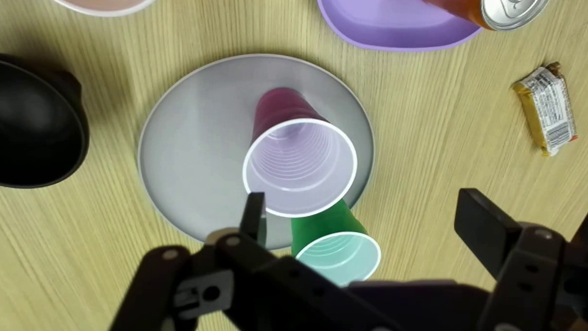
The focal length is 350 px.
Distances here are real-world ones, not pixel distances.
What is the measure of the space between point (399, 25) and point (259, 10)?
13.7 cm

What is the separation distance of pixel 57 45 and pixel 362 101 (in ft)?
0.98

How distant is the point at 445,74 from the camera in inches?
15.30

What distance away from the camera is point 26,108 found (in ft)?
1.07

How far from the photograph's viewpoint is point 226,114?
1.228 feet

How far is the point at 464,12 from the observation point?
0.27m

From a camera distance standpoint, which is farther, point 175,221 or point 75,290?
point 75,290

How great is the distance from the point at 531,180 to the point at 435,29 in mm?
290

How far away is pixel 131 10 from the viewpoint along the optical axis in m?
0.20

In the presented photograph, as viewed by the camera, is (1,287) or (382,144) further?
(1,287)

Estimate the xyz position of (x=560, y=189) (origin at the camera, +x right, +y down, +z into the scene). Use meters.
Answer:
(0.390, 0.035, 0.519)

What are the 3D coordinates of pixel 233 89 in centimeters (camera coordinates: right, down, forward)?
(-6.2, -7.7, 36.0)

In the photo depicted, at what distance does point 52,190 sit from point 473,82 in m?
0.49

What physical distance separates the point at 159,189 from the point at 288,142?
15.8cm

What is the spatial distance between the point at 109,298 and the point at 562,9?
0.66m

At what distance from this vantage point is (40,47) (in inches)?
12.47

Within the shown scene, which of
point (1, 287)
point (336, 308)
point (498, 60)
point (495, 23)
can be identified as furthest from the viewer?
point (1, 287)

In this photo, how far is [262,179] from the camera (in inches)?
12.56

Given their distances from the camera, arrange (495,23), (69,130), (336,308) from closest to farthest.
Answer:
(336,308) → (495,23) → (69,130)

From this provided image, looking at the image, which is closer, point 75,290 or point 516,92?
point 516,92

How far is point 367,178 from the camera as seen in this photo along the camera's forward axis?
0.43 metres

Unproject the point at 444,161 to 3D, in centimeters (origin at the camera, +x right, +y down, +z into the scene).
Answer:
(19.4, -0.5, 45.8)

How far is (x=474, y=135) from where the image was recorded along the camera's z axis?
0.44 m
